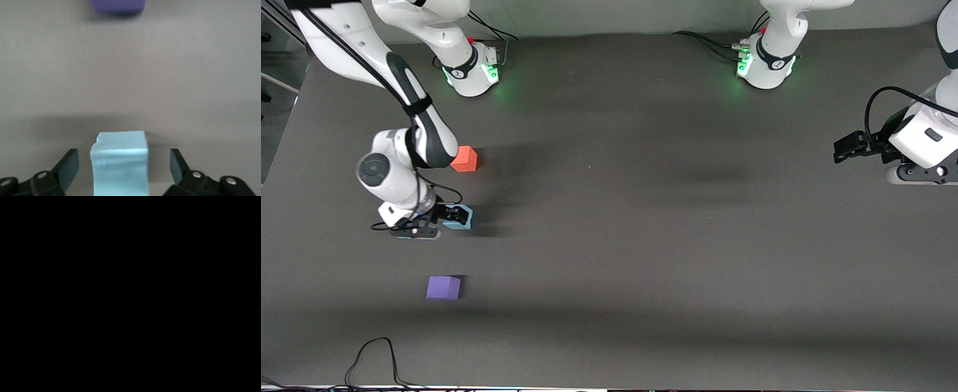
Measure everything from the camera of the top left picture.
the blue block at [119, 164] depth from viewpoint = 15.3 centimetres
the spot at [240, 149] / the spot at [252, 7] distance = 18.8 centimetres
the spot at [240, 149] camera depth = 22.0 centimetres
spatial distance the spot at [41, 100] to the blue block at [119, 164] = 13.4 centimetres
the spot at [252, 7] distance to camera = 20.0 centimetres
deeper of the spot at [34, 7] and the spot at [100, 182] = the spot at [34, 7]
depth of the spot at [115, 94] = 20.7 centimetres
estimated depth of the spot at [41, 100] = 20.5 centimetres
